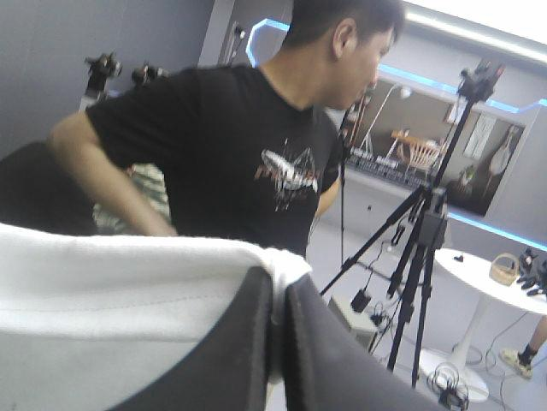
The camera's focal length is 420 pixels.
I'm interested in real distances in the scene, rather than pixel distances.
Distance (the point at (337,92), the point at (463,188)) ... 10.9 ft
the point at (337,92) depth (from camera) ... 2.4 ft
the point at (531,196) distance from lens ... 11.7 ft
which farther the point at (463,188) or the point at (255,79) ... The point at (463,188)
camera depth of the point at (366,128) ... 12.5 ft
